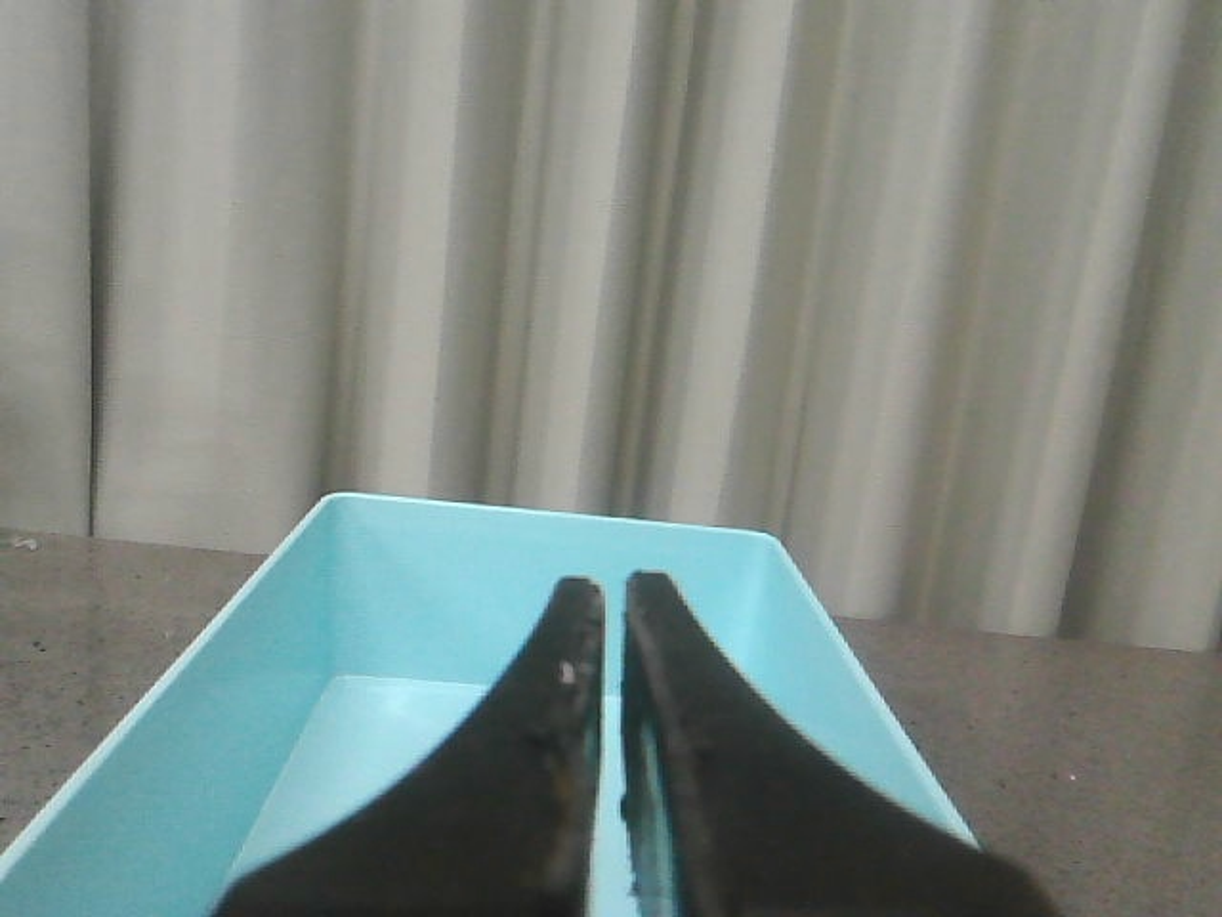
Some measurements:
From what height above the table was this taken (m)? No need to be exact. 0.26 m
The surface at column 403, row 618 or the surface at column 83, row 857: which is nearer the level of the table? The surface at column 403, row 618
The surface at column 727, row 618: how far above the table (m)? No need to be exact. 0.06 m
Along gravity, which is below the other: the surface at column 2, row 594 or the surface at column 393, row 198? The surface at column 2, row 594
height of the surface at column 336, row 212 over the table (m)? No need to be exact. 0.24 m
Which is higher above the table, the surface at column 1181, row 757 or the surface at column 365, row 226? The surface at column 365, row 226
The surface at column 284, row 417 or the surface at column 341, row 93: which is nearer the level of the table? The surface at column 284, row 417
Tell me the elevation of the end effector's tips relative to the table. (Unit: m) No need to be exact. 0.20 m
